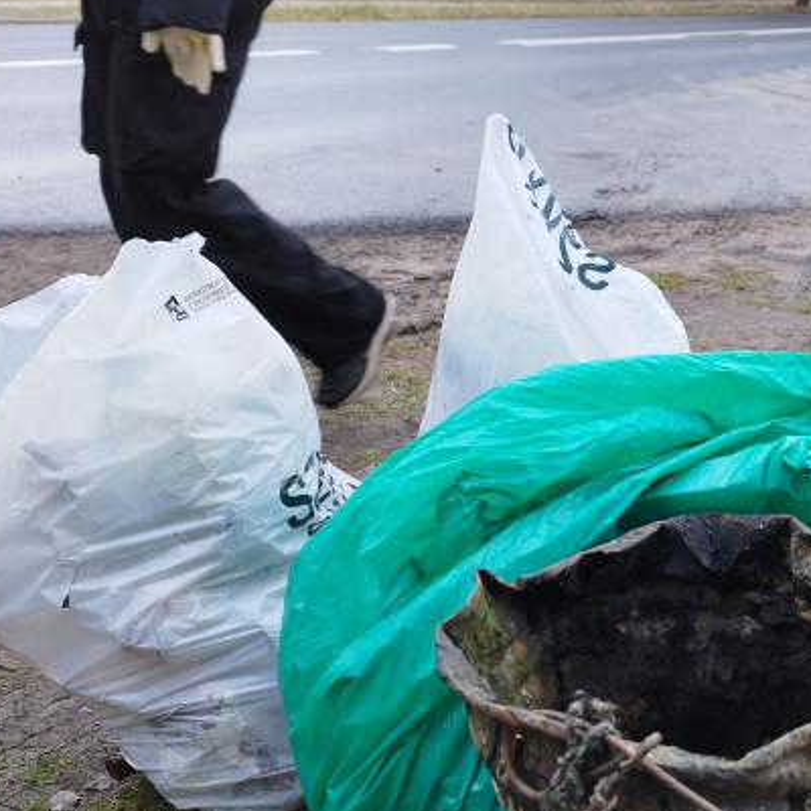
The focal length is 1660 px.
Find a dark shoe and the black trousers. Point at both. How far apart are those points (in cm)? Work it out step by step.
Dark shoe: at (355, 365), depth ≈ 265.1 cm
Black trousers: at (191, 193), depth ≈ 242.1 cm
Difference across the image ≈ 31.1 cm
Depth difference = 265.1 - 242.1 = 23.0 cm
Total distance = √(difference across the image² + depth difference²) = √(31.1² + 23.0²) = 38.7 cm
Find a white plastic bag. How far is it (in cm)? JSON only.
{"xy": [536, 288], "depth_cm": 198.6}
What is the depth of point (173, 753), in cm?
186.0
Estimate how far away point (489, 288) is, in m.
2.008
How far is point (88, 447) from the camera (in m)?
1.769
